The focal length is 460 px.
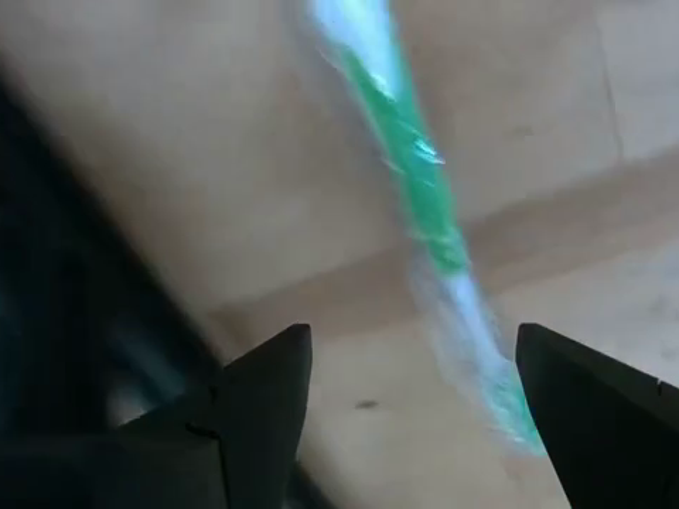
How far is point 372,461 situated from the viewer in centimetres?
17.5

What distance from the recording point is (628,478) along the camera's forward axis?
0.064 m

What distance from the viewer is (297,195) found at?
12.2cm

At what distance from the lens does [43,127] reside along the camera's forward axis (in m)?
0.119

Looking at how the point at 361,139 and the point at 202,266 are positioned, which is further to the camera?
the point at 202,266

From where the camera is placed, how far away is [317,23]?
101 mm

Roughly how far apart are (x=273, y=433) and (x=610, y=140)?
101mm

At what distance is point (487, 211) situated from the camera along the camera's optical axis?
4.71 inches

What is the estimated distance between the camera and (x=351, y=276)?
0.133m

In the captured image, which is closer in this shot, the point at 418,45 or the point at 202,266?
the point at 418,45

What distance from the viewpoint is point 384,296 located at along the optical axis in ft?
0.446

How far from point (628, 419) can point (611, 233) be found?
0.070 metres

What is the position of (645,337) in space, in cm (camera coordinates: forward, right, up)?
(13.5, 9.5, -2.6)

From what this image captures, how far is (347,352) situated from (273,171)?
0.207 ft

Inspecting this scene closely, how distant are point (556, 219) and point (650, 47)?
0.044m

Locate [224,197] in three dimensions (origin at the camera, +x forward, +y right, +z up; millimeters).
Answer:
(125, -30, 15)

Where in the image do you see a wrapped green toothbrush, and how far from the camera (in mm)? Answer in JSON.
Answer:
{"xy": [415, 198], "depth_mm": 120}

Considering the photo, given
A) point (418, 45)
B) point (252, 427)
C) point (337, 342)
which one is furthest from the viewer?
point (337, 342)
